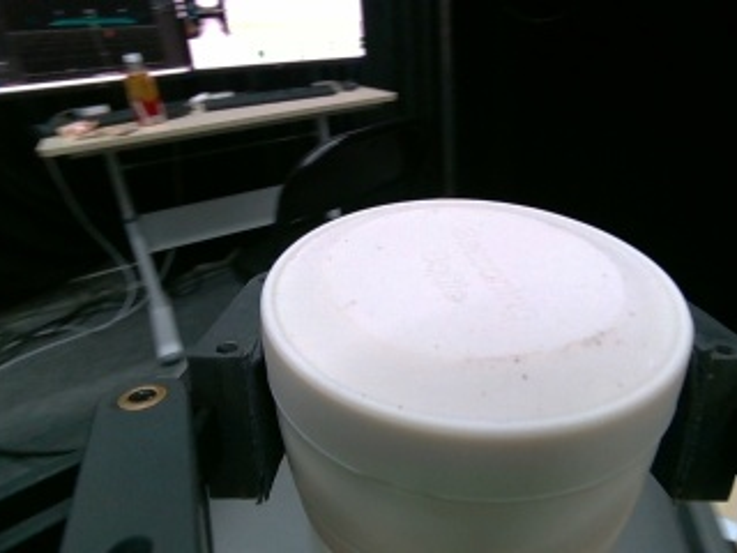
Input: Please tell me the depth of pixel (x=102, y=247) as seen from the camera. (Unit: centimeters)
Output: 191.4 cm or so.
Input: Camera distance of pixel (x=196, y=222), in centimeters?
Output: Its depth is about 184.3 cm.
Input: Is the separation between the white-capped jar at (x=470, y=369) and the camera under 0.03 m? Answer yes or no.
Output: No.
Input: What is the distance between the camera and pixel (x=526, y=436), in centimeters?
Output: Around 5.0 cm.
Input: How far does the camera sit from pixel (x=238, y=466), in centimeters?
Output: I'd say 7.6 cm.
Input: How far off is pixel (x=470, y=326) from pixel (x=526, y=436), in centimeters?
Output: My estimate is 1.7 cm.
